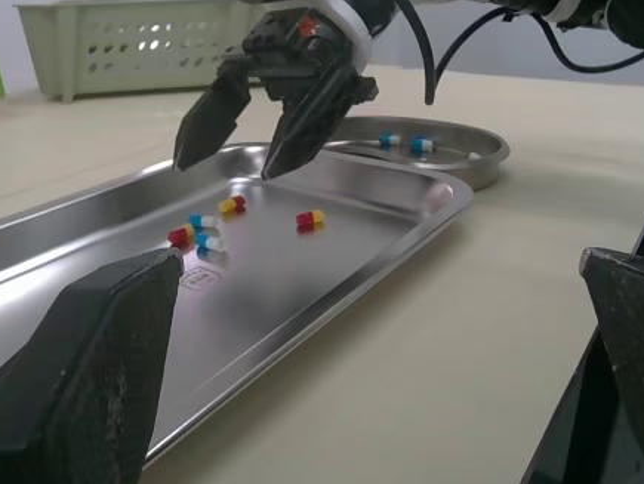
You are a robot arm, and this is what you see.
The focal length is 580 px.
As far as I can tell, point (x=213, y=361) is 23.3 cm from the camera.
From the viewpoint of this photo, point (x=173, y=42) is 71.0 cm away.
Measured from the camera, point (x=339, y=46) is 31.5 cm away.
The estimated depth of point (x=113, y=427) from the camera is 7.2 cm.
From where the picture was taken, point (x=470, y=317) is about 25.8 cm away.
